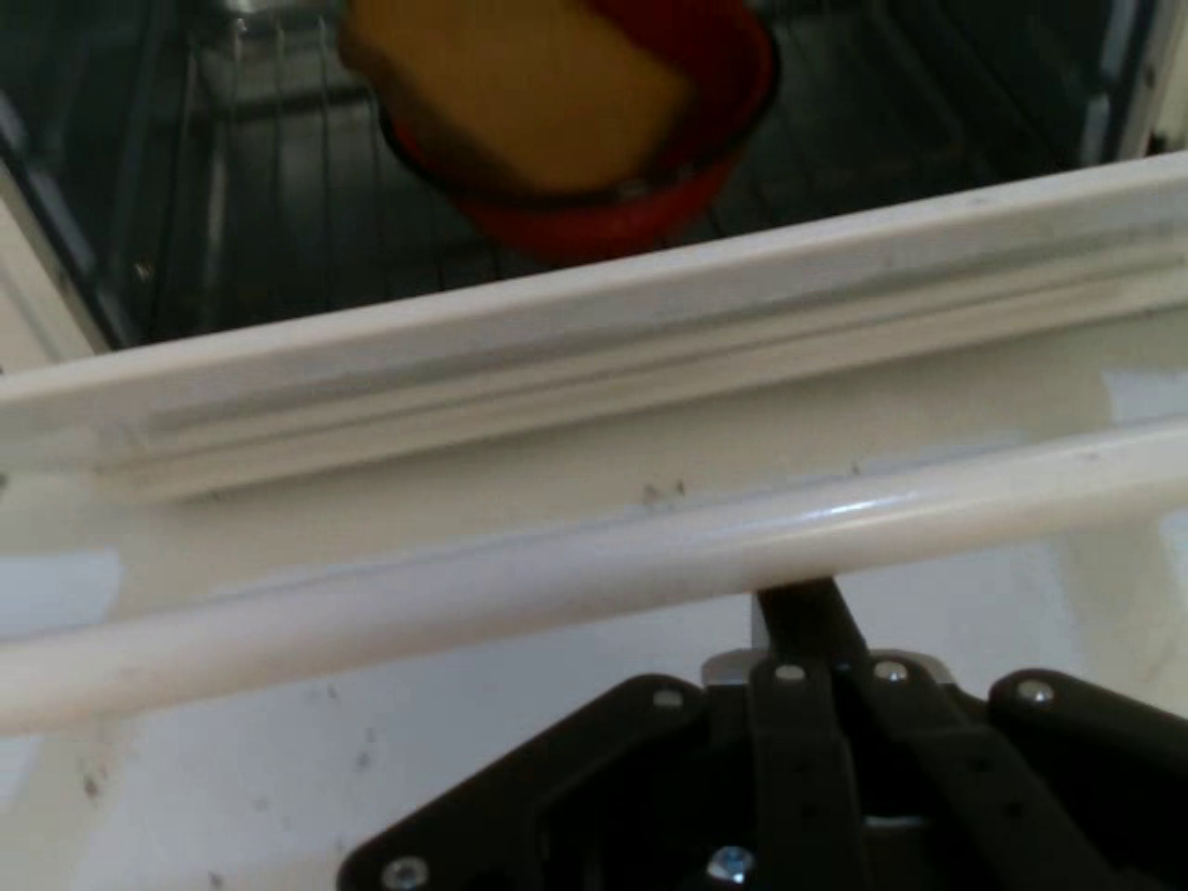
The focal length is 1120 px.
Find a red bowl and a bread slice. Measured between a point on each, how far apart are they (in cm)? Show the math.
Red bowl: at (711, 38), depth: about 46.2 cm
Bread slice: at (533, 97), depth: about 44.1 cm
Offset across the image: about 7.8 cm
Depth offset = 46.2 - 44.1 = 2.1 cm
Total distance = sqrt(offset across the image^2 + depth offset^2) = sqrt(7.8^2 + 2.1^2) = 8.1 cm
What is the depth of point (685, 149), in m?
0.46
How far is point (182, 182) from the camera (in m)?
0.53
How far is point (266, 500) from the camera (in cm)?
46.6
